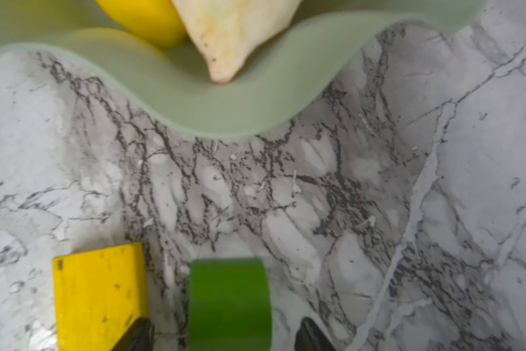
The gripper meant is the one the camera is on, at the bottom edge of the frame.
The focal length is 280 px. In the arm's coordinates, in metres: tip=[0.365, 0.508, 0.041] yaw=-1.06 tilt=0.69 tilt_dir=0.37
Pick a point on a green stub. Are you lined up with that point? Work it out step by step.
Green stub: at (228, 287)
Spot straight below the gripper: (226, 335)
Offset right in the image ≈ 0.000 m
Offset up in the image ≈ 0.015 m
Image right, in the arm's axes = (cos(yaw), sin(yaw)) = (cos(-1.06), sin(-1.06)) = (0.489, -0.872)
Image up, in the arm's axes = (-sin(yaw), cos(yaw)) = (0.872, 0.489)
Move = offset right · image right + offset up · image up = 0.000 · (0.489, -0.872) + 0.015 · (0.872, 0.489) = (0.013, 0.007) m
Goal = tip + move = (0.365, 0.508) + (0.013, 0.007) = (0.378, 0.515) m
Length of the move = √(0.013² + 0.007²) = 0.015 m
Lined up (within 0.02 m)? 0.015 < 0.02, so yes
